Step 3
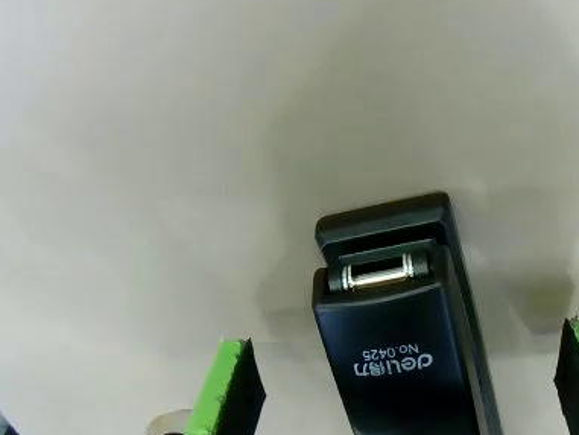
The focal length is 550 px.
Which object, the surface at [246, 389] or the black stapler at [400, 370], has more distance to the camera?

surface at [246, 389]

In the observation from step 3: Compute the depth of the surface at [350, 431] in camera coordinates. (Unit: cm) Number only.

18.4

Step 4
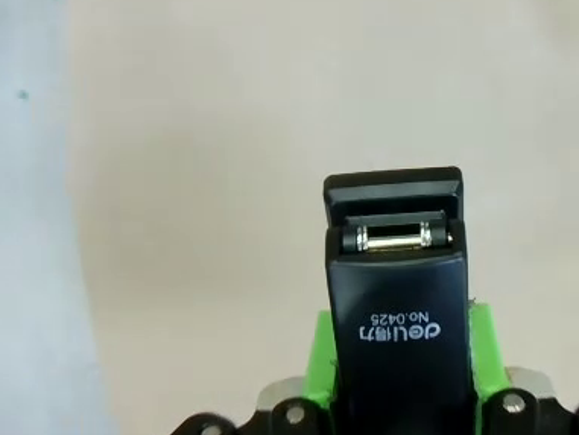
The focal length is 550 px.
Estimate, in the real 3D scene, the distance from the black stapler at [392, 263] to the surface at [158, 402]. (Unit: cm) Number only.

35.5

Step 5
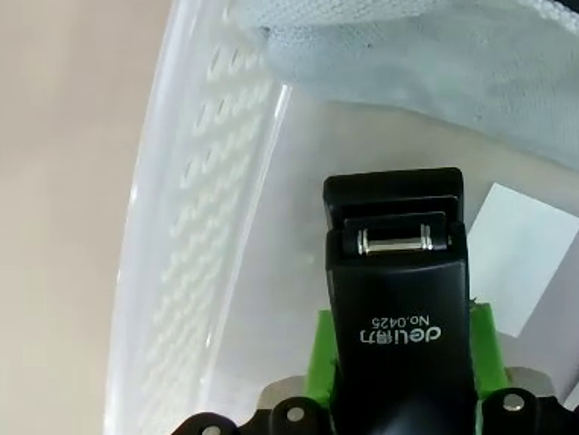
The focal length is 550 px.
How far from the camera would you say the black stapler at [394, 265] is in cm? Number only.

10.3

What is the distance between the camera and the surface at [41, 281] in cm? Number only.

21.4

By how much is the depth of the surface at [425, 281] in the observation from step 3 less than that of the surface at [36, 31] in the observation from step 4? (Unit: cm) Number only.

91.0

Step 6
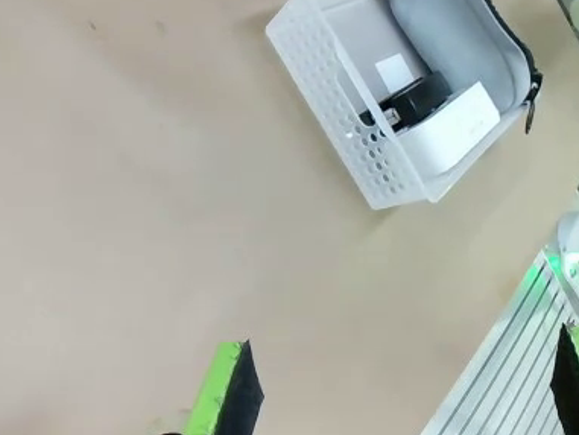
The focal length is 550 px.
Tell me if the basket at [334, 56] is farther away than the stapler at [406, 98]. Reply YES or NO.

NO

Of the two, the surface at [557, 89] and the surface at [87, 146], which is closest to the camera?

surface at [87, 146]

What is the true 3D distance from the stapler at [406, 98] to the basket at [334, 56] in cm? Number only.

12.2

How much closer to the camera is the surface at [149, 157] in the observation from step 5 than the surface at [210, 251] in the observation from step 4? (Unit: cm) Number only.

27.9

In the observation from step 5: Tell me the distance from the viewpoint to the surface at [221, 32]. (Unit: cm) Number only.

10.1

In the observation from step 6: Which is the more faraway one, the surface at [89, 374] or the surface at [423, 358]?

surface at [423, 358]

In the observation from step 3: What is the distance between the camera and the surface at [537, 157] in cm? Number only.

11.6

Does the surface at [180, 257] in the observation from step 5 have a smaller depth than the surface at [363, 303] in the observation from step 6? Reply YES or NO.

YES

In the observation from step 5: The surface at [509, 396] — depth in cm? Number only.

9.8

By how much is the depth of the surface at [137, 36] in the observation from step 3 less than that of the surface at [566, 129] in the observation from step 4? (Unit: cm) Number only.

27.0

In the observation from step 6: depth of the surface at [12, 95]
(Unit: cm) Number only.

33.6

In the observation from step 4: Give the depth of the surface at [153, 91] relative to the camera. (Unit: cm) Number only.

35.6

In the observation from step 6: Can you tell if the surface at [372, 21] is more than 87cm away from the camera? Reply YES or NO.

NO

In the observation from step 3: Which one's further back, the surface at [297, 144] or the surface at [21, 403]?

surface at [21, 403]

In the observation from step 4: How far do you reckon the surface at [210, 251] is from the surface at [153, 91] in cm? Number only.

11.6

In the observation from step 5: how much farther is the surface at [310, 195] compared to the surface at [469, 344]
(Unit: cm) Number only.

7.5

